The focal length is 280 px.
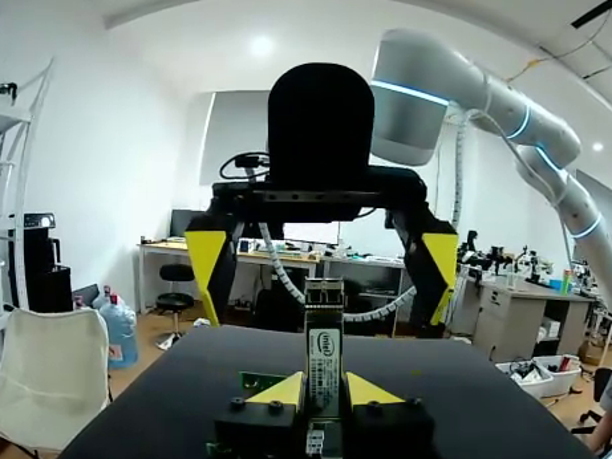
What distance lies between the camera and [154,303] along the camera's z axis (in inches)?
102.80

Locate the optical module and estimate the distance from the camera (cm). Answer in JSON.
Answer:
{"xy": [324, 337], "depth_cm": 10.4}

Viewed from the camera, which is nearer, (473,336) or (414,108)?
(414,108)

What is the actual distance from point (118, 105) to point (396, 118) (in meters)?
2.578

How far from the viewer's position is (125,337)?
1.456 metres

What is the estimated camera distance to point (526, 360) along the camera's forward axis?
141.6cm

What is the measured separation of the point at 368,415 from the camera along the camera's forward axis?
0.072 m

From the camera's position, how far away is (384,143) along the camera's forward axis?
0.301 meters

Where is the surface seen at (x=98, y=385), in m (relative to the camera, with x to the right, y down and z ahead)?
(-0.736, 0.495, 0.653)

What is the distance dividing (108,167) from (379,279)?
2761 mm

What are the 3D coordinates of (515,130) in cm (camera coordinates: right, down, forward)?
(30.6, -16.3, 31.3)

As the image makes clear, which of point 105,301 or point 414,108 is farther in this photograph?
point 105,301

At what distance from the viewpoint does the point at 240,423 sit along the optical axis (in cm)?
6.6

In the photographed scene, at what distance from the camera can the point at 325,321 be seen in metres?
0.106

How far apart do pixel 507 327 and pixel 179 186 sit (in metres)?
3.514

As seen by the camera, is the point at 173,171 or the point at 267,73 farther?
the point at 173,171

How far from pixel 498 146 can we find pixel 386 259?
210.4cm

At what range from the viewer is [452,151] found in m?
2.877
